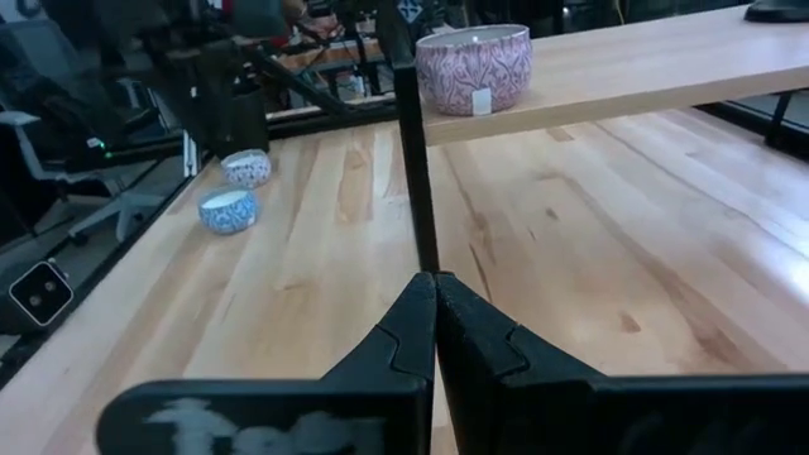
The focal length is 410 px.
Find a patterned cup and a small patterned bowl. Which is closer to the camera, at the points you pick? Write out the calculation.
Patterned cup: at (473, 61), depth ≈ 19.5 cm
Small patterned bowl: at (229, 204), depth ≈ 44.1 cm
Comparison: 19.5 < 44.1
Answer: patterned cup
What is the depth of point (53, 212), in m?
2.464
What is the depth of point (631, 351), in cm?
25.1
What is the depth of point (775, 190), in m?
0.371
